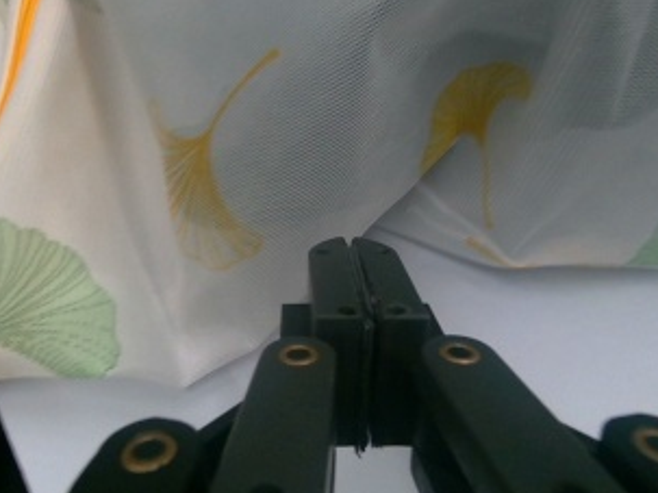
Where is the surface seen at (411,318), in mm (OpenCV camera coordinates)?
(13, 12, 77)

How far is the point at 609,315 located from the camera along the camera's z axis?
17.9 centimetres

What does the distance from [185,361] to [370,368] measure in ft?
0.215

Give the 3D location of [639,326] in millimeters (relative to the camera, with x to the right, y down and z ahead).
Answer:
(114, 30, 178)

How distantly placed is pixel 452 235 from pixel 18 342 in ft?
0.495

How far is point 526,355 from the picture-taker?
16.6 cm

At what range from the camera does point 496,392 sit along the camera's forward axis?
6.2 cm

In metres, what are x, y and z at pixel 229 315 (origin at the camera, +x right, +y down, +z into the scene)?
(-0.028, 0.020, 0.132)

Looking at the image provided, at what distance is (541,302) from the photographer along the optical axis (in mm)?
179

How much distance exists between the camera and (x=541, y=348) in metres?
0.168

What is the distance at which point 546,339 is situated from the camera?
17.0 cm

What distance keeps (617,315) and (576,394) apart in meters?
0.039

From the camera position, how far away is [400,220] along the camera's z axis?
18.3cm

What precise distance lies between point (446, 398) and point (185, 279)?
87mm

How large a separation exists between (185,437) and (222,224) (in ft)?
0.247

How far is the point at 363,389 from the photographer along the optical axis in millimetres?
80

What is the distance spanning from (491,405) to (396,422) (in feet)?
0.081

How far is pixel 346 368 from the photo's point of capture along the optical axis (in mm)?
78
